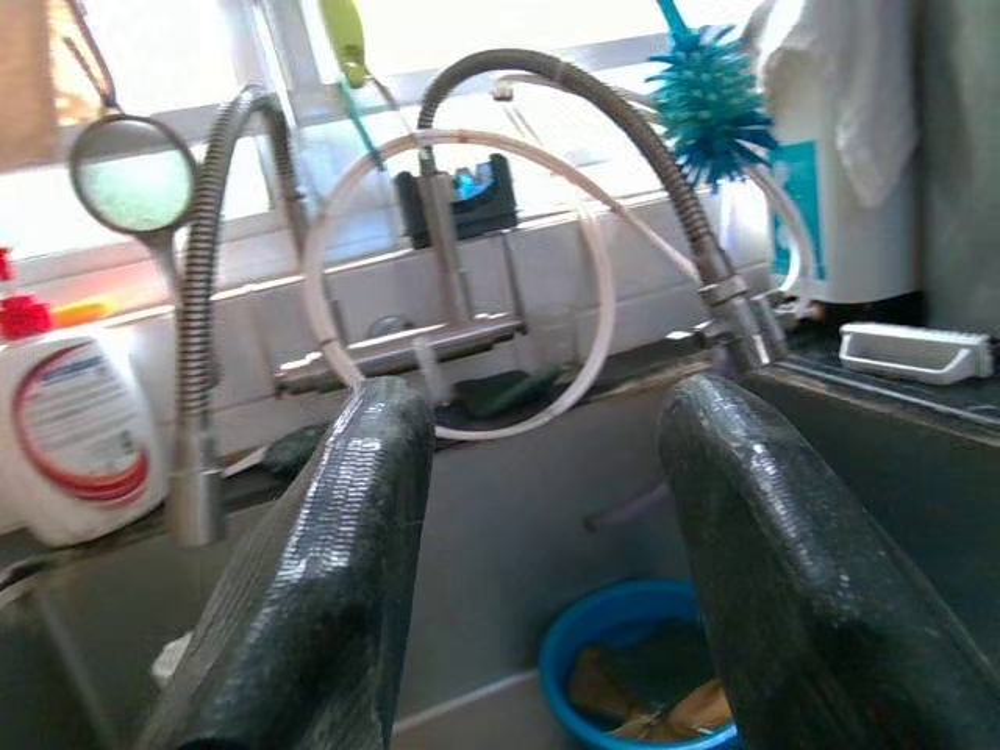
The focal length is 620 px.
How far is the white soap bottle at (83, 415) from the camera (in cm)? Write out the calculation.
Actual size: about 13.9 cm
Endpoints: (83, 328), (83, 541)
Size in the image = 541 - 328 = 213 px
Distance = focal length * actual size / size in the image = 620 * 13.9 / 213 = 40.5 cm
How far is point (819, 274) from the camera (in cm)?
47.1
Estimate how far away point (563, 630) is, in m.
0.49
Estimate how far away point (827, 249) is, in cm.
45.6
